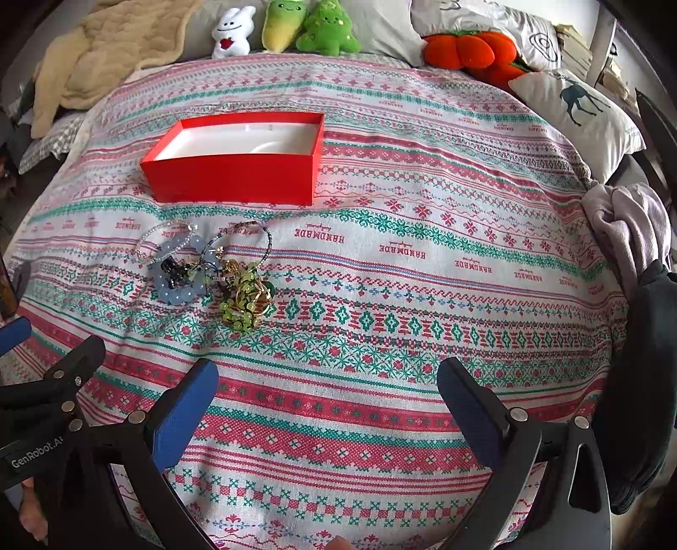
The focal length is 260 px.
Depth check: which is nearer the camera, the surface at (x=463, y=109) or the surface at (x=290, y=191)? surface at (x=290, y=191)
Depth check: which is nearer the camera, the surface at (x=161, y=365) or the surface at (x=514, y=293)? surface at (x=161, y=365)
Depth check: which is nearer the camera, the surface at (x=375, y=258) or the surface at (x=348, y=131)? surface at (x=375, y=258)
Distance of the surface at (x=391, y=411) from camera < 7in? Yes.
